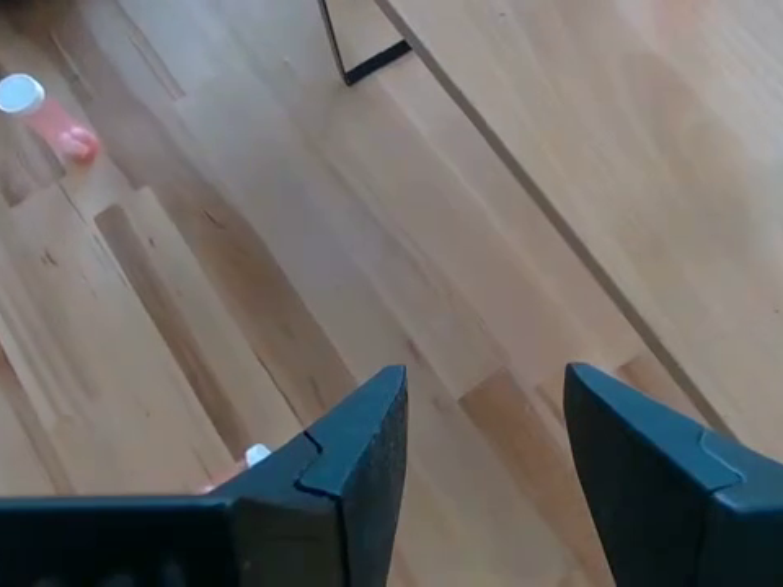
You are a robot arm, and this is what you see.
The Euclidean distance from the gripper fingertips to the pink bottle located at (18, 97) is 37.3 cm.
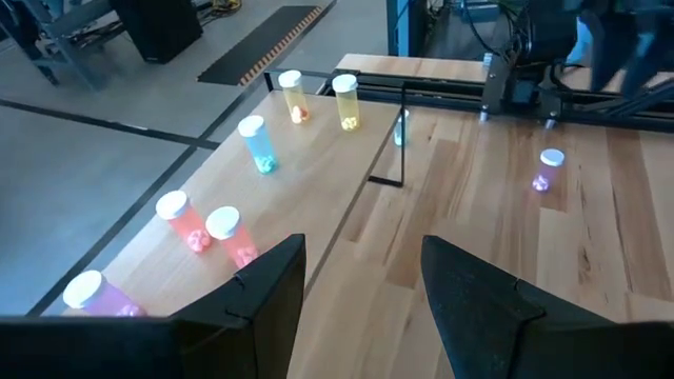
The Euclidean distance from the gripper fingertips to the white cap located at (223, 220) is 18.0 cm.
